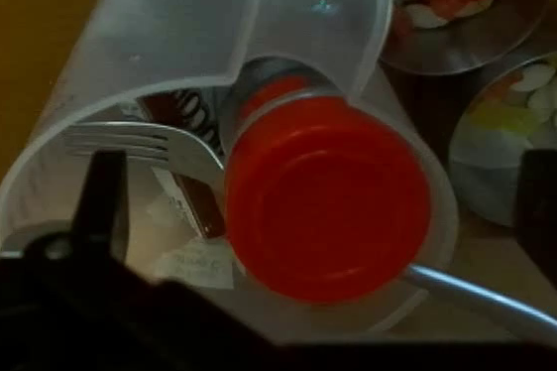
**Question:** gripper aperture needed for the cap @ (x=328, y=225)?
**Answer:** Around 5.0 centimeters

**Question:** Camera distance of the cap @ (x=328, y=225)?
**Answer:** Around 18.5 centimeters

